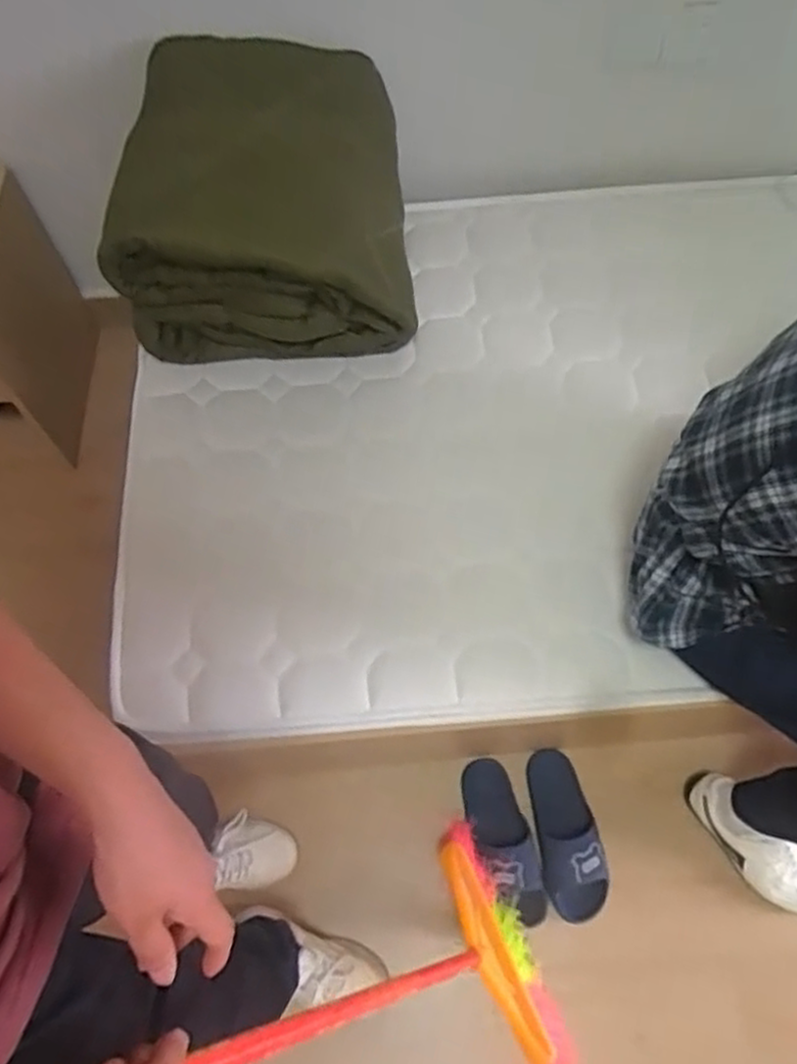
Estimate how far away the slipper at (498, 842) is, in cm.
128.0
